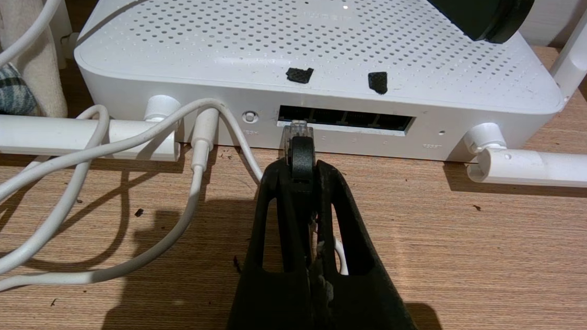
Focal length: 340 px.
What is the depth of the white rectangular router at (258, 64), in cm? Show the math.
Actual size ≈ 19.7 cm
Opposite edges: (74, 51), (557, 85)
Size in the image = √((557 - 74)² + (85 - 51)²) = 484 px
Distance from the camera = focal length · actual size / size in the image = 340 · 19.7 / 484 = 13.8 cm
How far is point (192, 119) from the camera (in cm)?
13.1
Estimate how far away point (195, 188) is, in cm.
11.1
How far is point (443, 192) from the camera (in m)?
0.150
